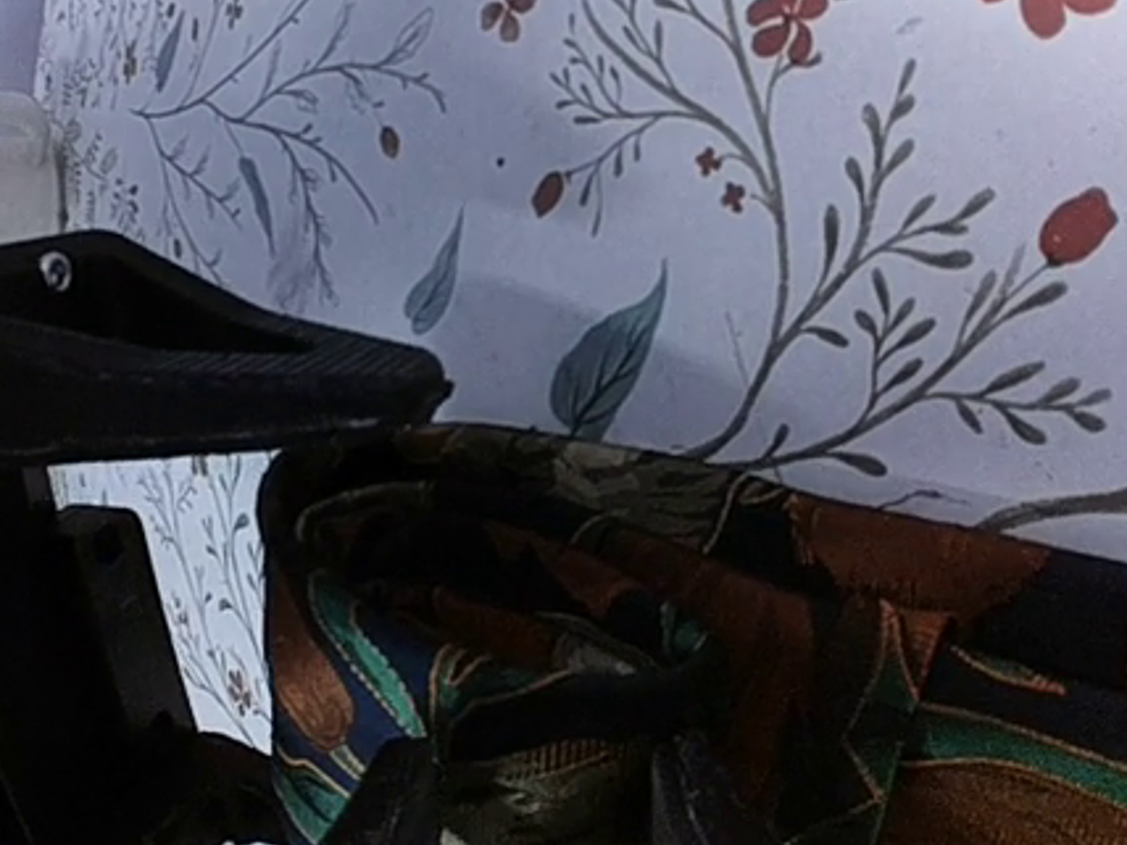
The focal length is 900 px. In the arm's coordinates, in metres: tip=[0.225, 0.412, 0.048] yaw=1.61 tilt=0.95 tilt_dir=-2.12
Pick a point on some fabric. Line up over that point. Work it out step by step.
Fabric: at (996, 741)
Going straight down, the gripper lands at: (543, 772)
Offset right in the image ≈ 0.042 m
Offset up in the image ≈ 0.005 m
Image right, in the arm's axes = (cos(yaw), sin(yaw)) = (cos(1.61), sin(1.61)) = (-0.039, 0.999)
Image up, in the arm's axes = (-sin(yaw), cos(yaw)) = (-0.999, -0.039)
Move = offset right · image right + offset up · image up = 0.042 · (-0.039, 0.999) + 0.005 · (-0.999, -0.039) = (-0.007, 0.042) m
Goal = tip + move = (0.225, 0.412) + (-0.007, 0.042) = (0.218, 0.454) m
Distance to move = √((-0.007)² + 0.042²) = 0.043 m
Lined up already (within 0.02 m)? 0.043 ≥ 0.02, so no
